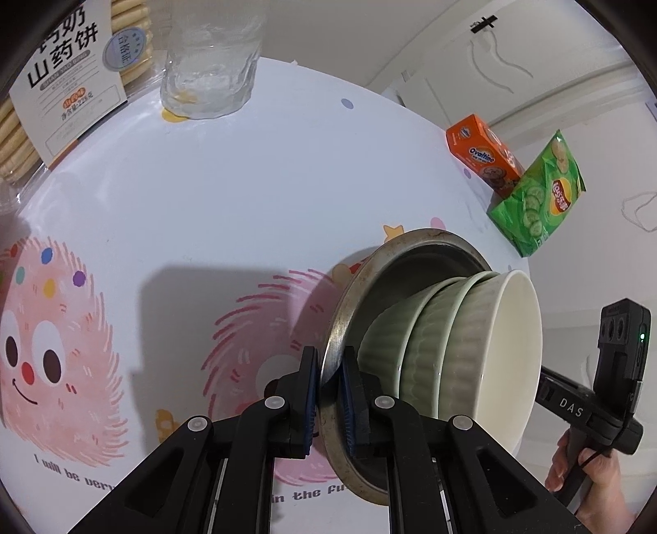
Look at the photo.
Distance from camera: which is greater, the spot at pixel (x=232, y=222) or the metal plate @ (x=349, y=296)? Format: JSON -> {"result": "spot at pixel (x=232, y=222)"}
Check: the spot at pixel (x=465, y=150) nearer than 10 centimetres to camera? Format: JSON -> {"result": false}
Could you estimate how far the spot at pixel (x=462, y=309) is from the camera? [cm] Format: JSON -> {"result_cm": 10.2}
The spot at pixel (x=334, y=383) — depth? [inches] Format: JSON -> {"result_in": 4.2}
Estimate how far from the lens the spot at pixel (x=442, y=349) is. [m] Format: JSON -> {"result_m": 0.096}
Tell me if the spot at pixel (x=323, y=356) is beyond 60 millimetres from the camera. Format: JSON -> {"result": true}
